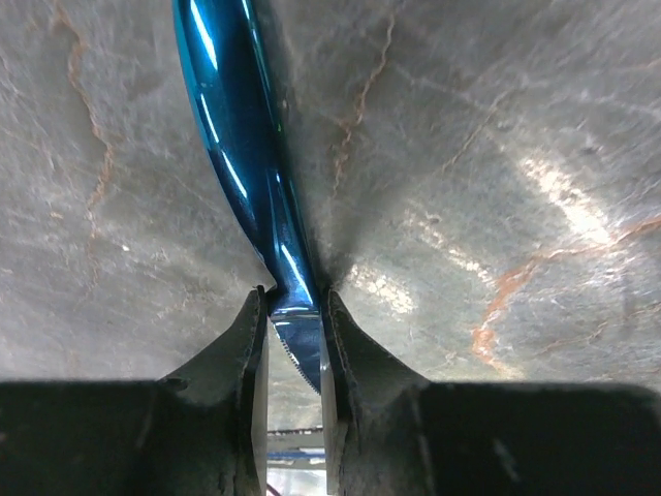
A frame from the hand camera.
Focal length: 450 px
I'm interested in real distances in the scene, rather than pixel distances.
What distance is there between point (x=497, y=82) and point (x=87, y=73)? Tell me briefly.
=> Straight line: 81 mm.
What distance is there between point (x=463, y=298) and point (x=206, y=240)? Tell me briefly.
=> Straight line: 82 mm.
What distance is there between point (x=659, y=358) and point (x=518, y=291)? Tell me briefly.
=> Straight line: 61 mm.
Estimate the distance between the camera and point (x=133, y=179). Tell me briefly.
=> About 118 mm from the camera.
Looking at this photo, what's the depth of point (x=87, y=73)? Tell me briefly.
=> Maybe 91 mm.
